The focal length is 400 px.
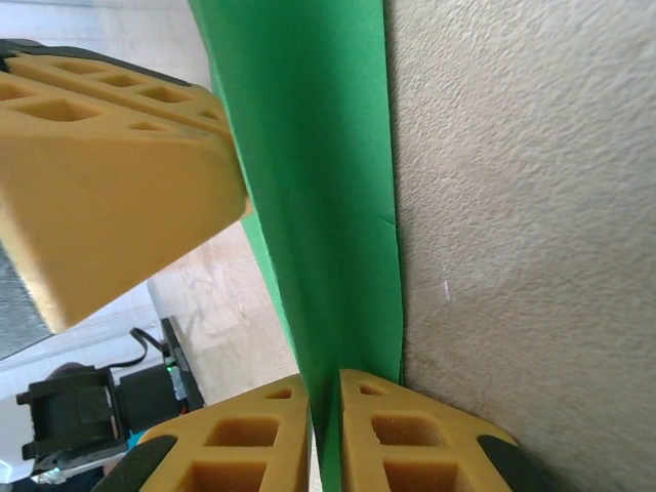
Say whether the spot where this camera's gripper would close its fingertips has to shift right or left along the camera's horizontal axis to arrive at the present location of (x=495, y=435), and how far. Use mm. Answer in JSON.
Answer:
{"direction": "right", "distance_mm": 26}

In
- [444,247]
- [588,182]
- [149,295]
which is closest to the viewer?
[588,182]

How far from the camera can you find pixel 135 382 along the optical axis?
16.65 inches

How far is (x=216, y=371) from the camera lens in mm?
286

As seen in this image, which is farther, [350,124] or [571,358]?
[350,124]

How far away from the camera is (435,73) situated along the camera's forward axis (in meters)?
0.061

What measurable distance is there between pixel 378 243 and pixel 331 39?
3.7 centimetres

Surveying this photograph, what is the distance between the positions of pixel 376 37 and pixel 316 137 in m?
0.020

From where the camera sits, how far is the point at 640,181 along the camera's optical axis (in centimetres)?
4.1

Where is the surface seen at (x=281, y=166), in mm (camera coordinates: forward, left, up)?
(77, 8, 15)

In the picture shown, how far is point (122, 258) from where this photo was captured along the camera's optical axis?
0.219 feet

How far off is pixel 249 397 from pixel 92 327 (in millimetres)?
741

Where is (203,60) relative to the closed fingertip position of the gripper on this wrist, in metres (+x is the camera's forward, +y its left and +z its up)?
(0.064, 0.049, 0.106)

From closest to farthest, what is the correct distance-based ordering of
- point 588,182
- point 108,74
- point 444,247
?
point 588,182 → point 444,247 → point 108,74

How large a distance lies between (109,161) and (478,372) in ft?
0.221

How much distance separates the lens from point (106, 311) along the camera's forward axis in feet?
2.303

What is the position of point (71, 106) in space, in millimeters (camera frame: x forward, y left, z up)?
(70, 45, 24)

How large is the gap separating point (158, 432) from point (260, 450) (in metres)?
0.018

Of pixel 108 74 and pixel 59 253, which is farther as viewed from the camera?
pixel 108 74

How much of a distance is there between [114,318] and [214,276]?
1.941 feet

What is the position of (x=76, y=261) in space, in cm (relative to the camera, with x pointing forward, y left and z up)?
(6.3, 3.9, -0.3)

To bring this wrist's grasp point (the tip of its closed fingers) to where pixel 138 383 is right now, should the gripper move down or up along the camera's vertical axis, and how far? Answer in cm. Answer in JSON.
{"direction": "down", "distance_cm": 11.4}

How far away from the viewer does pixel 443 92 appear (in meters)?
0.060

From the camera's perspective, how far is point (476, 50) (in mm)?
54

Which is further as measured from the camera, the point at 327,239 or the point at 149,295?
the point at 149,295

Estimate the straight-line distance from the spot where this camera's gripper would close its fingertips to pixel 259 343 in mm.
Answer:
87

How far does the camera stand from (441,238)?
67 millimetres
